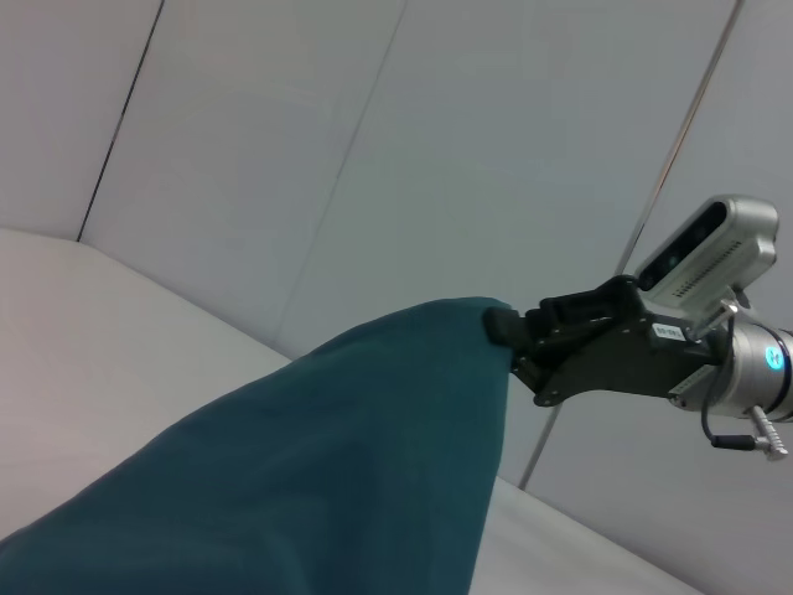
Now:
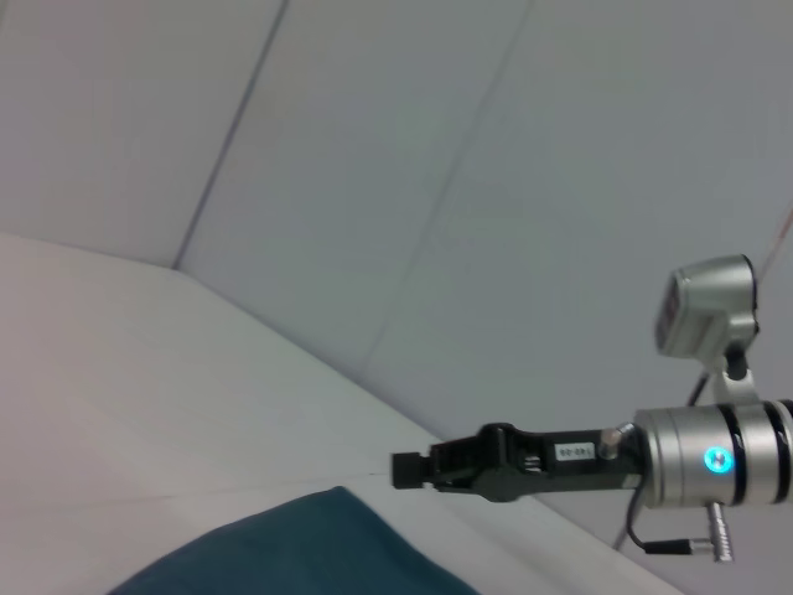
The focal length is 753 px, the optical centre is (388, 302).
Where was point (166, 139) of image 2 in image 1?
[61, 106]
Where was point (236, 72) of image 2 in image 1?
[131, 36]
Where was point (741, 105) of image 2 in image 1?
[623, 65]
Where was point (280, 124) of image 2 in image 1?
[181, 89]
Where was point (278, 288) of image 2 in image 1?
[187, 256]
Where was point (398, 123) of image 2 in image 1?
[300, 86]
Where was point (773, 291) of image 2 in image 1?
[654, 240]
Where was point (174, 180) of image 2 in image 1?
[72, 149]
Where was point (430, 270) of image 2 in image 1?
[338, 233]
